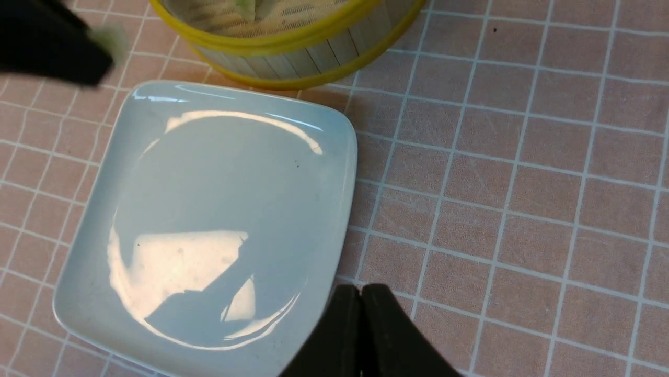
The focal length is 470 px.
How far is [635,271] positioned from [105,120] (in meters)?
0.471

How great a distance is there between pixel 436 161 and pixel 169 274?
0.243 metres

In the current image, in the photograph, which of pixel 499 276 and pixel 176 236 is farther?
pixel 176 236

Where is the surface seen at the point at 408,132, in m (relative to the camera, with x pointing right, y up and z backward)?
(0.052, 0.053, -0.387)

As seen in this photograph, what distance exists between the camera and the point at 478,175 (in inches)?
14.36

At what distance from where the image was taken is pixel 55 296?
0.402 m

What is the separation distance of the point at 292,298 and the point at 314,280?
2.3cm

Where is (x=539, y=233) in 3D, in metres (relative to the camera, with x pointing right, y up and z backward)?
(0.141, -0.026, -0.344)

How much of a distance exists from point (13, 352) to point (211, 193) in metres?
0.235

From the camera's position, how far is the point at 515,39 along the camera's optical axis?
38.5 cm

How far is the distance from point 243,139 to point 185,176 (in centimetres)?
6.2

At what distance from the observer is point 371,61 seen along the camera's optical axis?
410 millimetres

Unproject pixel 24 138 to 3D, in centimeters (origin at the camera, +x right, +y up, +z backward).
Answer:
(-32.8, 6.0, -48.7)

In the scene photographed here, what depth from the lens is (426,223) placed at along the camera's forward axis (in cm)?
36.6

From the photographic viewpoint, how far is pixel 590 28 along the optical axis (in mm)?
372

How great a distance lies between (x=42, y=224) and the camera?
456mm

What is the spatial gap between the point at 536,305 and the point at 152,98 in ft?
1.201

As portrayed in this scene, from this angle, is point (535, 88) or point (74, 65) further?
point (535, 88)

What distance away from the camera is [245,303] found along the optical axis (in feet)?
1.252

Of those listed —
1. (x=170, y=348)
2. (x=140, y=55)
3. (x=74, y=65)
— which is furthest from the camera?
(x=140, y=55)

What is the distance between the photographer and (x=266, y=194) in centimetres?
40.0

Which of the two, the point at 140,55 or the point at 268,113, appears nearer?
the point at 268,113

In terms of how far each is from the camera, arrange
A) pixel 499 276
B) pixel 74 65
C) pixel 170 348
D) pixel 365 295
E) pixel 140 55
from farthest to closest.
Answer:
pixel 140 55 → pixel 170 348 → pixel 499 276 → pixel 74 65 → pixel 365 295
